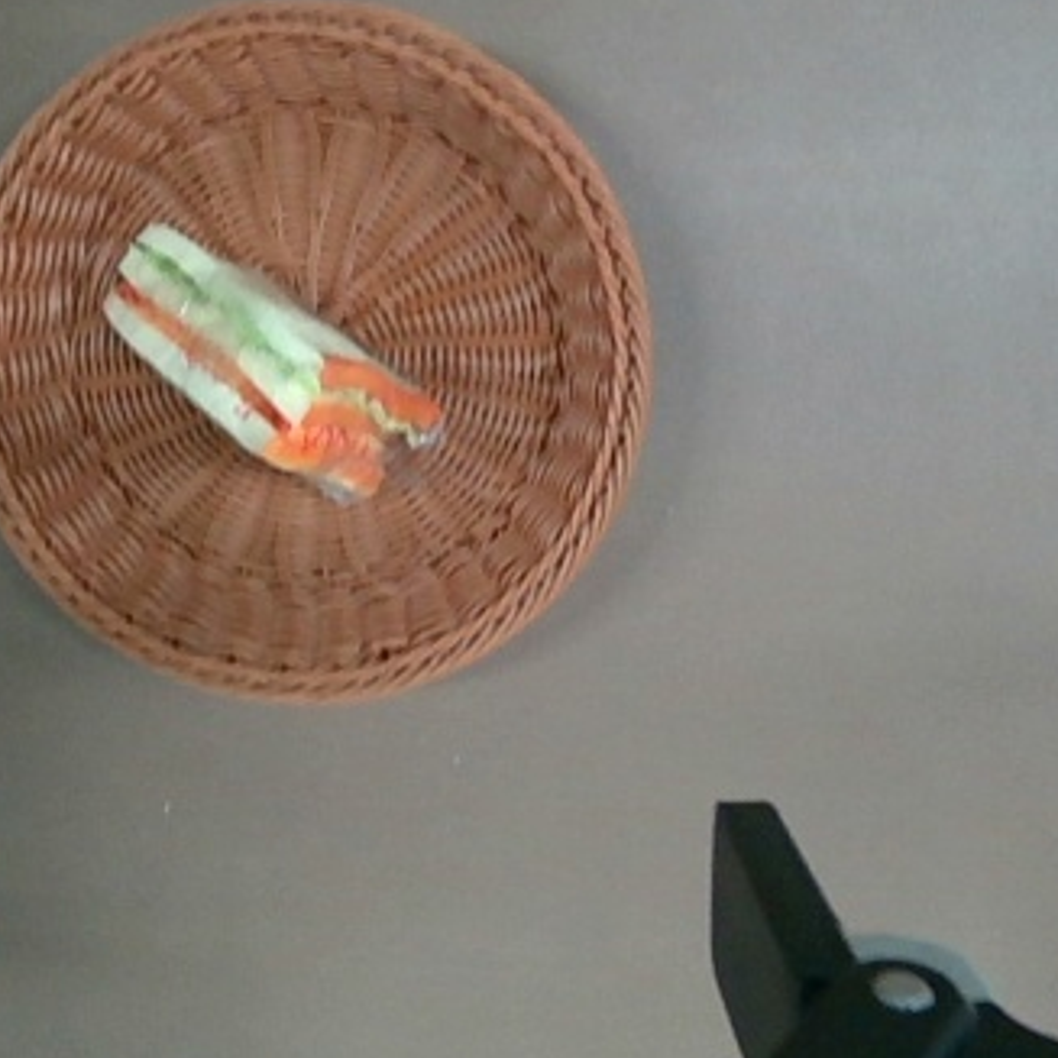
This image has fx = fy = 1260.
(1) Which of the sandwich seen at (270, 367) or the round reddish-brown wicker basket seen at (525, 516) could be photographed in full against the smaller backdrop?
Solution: the sandwich
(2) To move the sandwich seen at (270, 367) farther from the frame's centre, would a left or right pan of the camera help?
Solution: right
